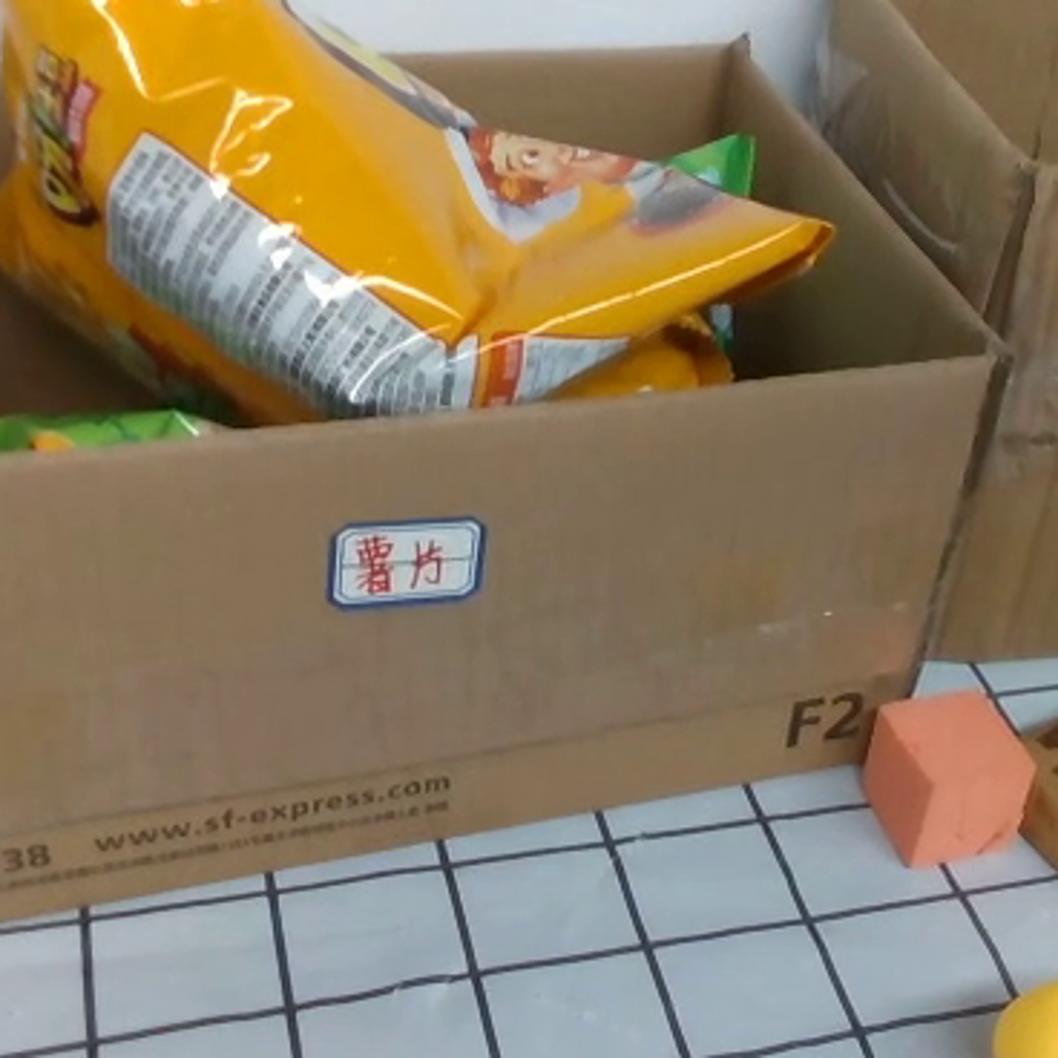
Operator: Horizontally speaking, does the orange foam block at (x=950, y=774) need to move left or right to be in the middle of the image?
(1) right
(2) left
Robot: 2
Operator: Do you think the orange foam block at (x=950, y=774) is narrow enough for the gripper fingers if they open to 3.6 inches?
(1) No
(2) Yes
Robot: 2
